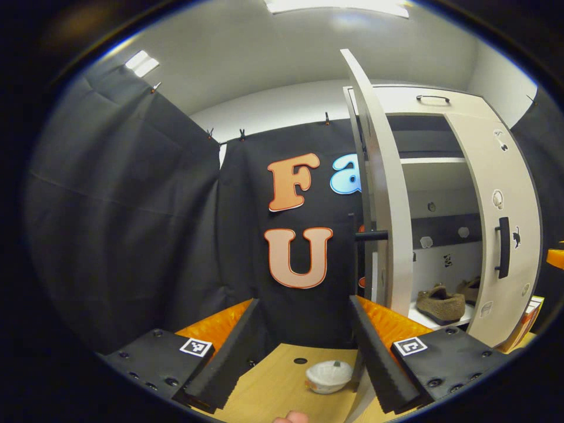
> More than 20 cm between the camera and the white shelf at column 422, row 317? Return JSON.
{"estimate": true}
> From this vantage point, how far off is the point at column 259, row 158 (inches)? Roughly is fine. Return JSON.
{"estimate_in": 45}
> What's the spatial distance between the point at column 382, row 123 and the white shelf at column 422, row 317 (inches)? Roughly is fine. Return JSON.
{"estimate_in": 23}
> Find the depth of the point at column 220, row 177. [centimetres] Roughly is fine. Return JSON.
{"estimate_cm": 108}
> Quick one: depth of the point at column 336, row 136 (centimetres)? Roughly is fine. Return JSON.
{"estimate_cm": 102}
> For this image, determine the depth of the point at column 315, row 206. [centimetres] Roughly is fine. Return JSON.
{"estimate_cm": 96}
